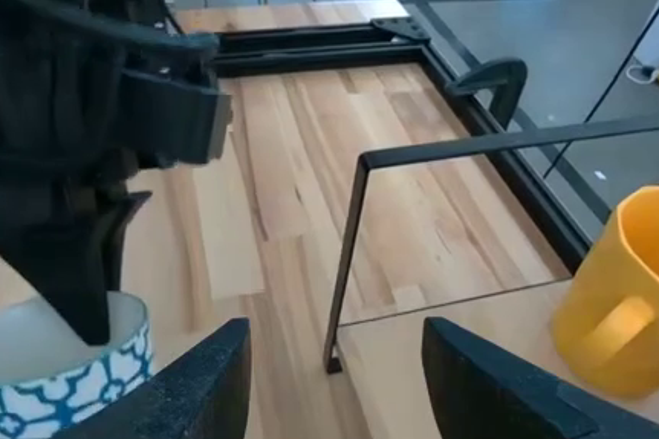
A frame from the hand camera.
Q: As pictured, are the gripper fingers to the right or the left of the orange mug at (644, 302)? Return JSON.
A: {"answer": "left"}
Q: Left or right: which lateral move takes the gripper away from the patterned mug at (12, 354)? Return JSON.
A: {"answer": "right"}
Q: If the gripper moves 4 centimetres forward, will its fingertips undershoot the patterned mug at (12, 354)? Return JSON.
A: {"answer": true}
